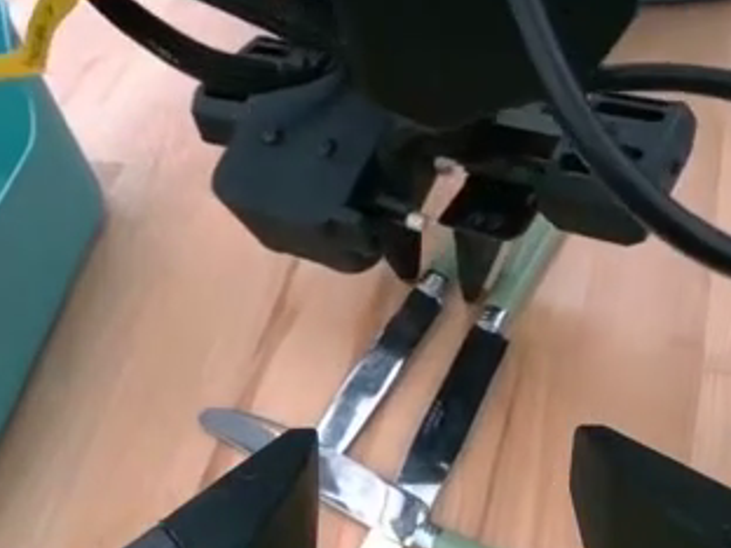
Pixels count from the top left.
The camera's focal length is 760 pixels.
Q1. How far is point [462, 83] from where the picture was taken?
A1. 166mm.

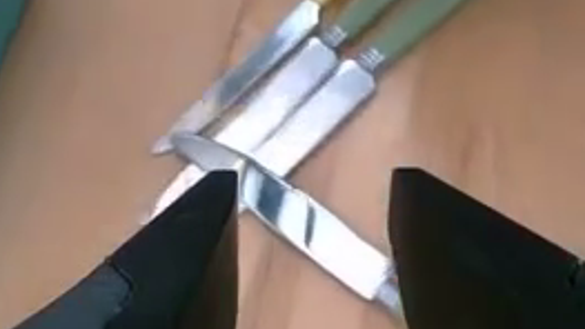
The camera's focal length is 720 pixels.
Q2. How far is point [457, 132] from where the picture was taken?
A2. 311mm.

